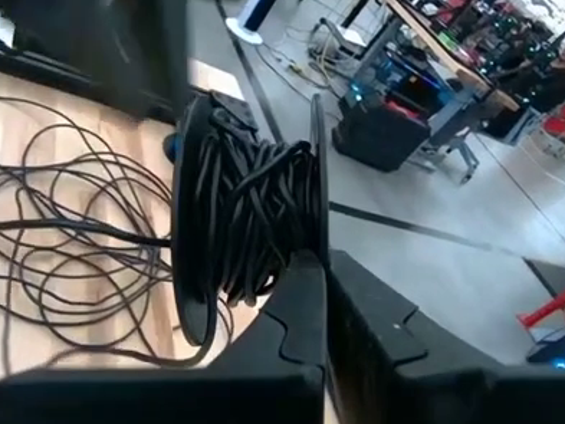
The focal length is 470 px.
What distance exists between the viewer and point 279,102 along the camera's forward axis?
2.826 m

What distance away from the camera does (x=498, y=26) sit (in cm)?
324.0

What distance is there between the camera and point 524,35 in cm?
315.3

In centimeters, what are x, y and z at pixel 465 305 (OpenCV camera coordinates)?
(94.8, 48.3, 244.5)

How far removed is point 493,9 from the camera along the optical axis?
329.1cm

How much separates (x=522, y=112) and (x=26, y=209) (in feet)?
11.743

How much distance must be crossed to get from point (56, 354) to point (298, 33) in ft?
12.871

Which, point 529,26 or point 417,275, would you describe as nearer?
point 417,275

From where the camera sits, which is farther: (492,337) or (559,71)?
(559,71)

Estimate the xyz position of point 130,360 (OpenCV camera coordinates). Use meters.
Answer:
(-0.107, 0.103, 0.326)

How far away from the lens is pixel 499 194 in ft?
13.624

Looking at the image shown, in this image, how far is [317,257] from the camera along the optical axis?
99 millimetres

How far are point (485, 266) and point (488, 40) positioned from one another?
5.261 feet

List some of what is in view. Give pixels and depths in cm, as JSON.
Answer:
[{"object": "tight coil", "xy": [246, 210], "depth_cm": 11.9}]

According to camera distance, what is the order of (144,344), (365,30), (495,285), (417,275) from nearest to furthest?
(144,344) < (417,275) < (495,285) < (365,30)

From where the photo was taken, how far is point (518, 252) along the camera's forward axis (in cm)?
343.1

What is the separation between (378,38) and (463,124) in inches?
38.31

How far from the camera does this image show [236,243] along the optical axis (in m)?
0.120
